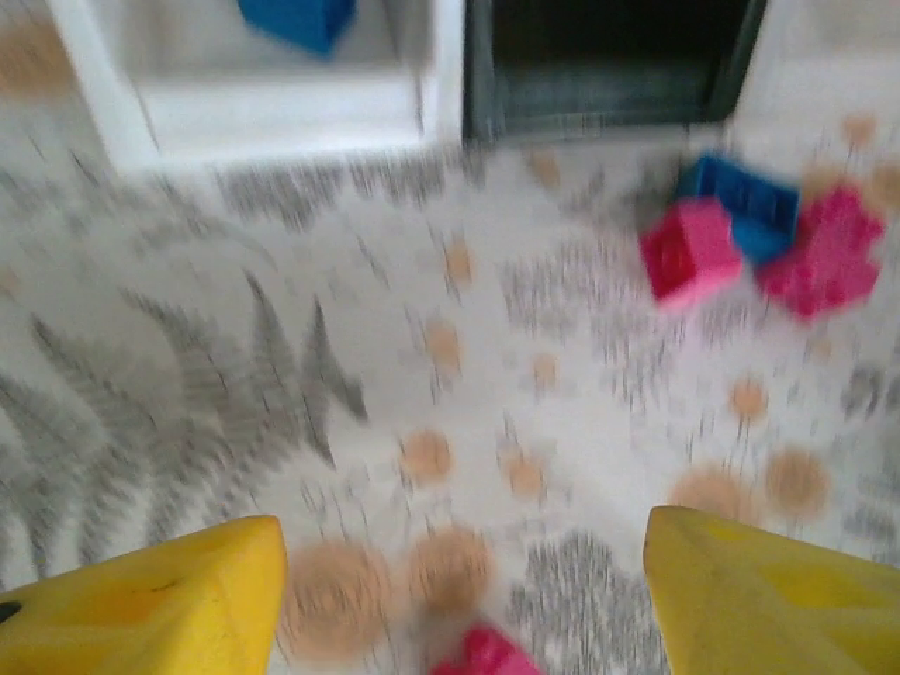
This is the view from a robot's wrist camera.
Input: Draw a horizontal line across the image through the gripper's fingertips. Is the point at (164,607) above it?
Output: No
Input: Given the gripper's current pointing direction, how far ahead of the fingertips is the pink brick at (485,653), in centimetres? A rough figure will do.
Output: 5 cm
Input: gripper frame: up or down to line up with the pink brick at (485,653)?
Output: Down
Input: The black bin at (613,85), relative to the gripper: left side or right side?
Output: Right
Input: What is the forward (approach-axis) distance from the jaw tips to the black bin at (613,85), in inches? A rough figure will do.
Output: 7 in
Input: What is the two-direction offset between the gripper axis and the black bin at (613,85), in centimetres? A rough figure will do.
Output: Right 6 cm, up 7 cm
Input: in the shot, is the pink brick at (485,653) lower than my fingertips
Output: Yes
